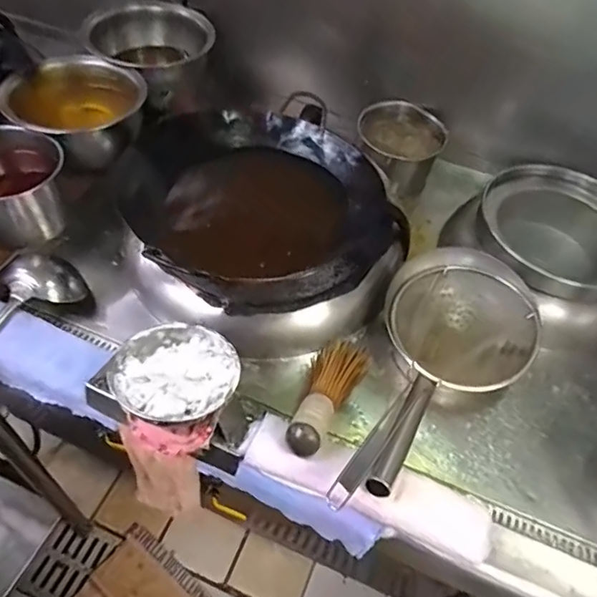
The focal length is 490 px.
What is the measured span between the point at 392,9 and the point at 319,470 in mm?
1325

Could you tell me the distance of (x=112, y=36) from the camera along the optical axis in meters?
1.137

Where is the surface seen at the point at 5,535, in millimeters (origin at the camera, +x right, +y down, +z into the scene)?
(-693, 560, 1159)

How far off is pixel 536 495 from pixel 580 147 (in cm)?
102.7

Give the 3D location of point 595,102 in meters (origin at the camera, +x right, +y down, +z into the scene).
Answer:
(0.790, -0.521, 1.305)

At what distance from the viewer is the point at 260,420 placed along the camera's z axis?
2.316 feet

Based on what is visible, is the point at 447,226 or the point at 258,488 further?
the point at 447,226

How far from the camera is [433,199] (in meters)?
1.129

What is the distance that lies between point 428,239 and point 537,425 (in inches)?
16.99

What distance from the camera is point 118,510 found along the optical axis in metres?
1.420

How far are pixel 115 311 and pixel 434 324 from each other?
0.596 metres

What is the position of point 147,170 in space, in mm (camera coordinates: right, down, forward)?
(-258, -219, 839)

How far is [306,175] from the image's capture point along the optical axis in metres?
0.920

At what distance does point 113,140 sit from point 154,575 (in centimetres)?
108.1

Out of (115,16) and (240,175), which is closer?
(240,175)

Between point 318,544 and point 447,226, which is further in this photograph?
point 318,544

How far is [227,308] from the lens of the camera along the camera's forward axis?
81.8 centimetres

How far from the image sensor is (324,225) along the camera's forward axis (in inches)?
33.66

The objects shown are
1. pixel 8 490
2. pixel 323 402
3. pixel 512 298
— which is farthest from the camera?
pixel 8 490

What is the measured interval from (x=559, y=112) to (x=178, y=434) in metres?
1.307

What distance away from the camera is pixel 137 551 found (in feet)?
4.264

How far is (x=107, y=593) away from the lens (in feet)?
4.070

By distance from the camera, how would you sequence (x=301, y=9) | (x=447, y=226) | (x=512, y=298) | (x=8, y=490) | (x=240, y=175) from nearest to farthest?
(x=512, y=298)
(x=240, y=175)
(x=447, y=226)
(x=8, y=490)
(x=301, y=9)
